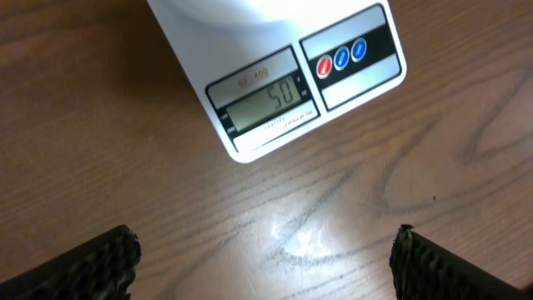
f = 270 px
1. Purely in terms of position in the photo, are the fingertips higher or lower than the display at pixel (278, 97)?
Lower
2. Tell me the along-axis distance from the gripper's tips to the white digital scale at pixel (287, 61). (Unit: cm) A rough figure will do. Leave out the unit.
12
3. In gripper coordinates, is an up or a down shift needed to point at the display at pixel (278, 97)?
up
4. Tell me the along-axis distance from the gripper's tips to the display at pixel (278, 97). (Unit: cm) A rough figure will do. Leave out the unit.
12
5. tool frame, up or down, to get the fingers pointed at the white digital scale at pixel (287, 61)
up
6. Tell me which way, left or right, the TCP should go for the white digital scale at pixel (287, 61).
right
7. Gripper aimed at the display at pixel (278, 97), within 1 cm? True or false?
False
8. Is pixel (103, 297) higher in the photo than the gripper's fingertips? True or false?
False
